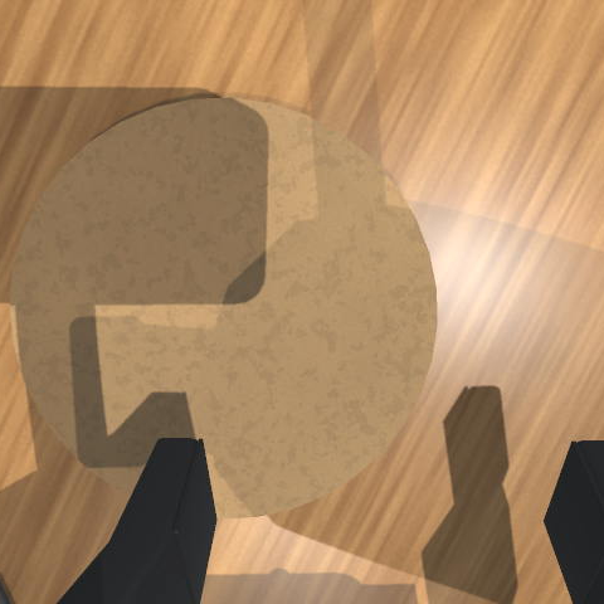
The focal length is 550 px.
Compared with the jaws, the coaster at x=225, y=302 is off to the left.
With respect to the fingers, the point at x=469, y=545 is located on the right.
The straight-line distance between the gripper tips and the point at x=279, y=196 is 2.5 inches.
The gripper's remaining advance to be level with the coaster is 1.4 inches.
